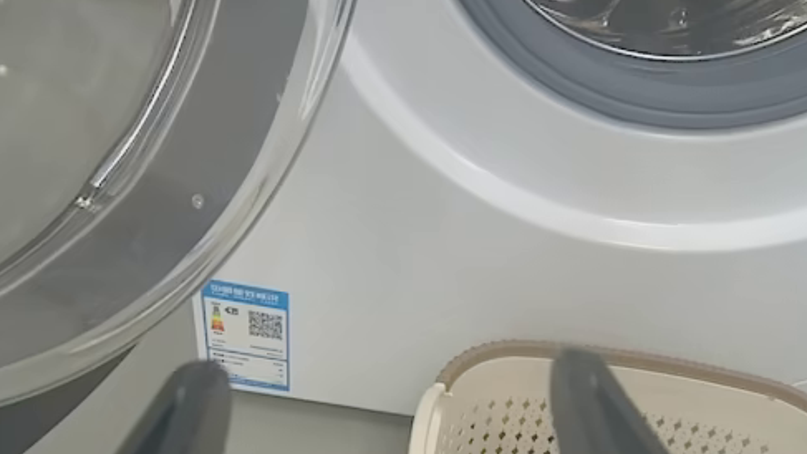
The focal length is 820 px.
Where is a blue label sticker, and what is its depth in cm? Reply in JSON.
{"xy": [239, 307], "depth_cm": 59.6}
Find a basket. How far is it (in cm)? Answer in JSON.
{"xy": [763, 444], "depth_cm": 56.2}
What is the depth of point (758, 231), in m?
0.511
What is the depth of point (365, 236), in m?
0.543
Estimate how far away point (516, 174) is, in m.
0.516
